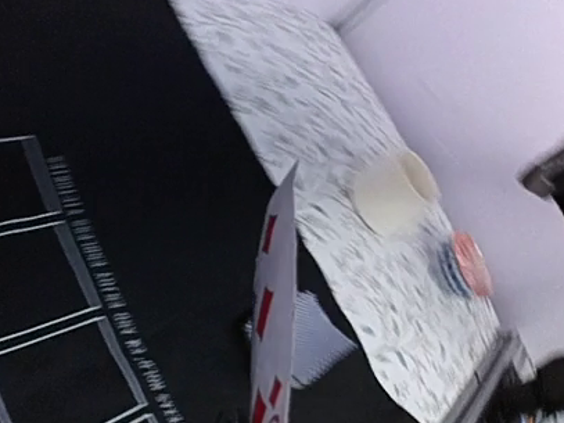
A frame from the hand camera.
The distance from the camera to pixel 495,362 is 71.4 cm.
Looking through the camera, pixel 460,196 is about 87.7 cm away.
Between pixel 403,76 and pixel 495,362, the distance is 57.1 cm.
